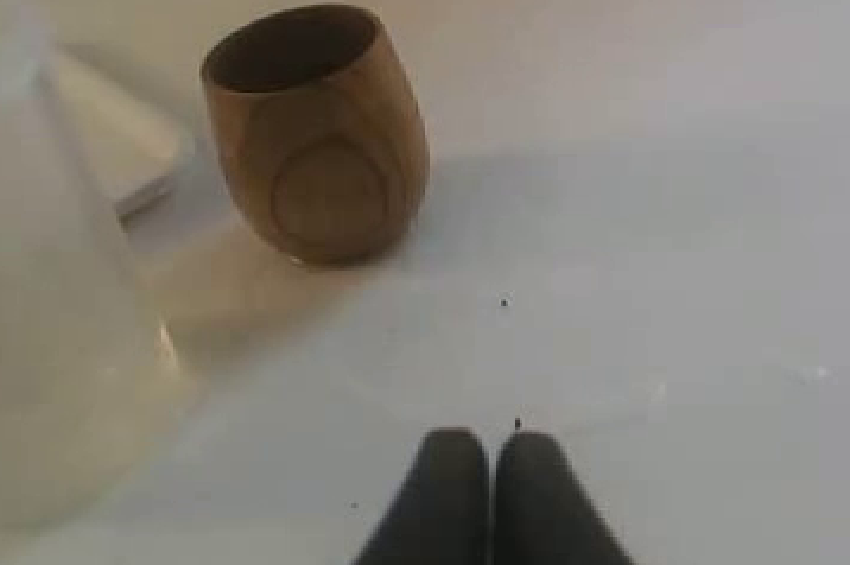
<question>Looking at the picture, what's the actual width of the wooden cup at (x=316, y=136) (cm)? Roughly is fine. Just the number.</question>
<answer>8</answer>
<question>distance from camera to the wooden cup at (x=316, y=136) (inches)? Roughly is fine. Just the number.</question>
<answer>17</answer>
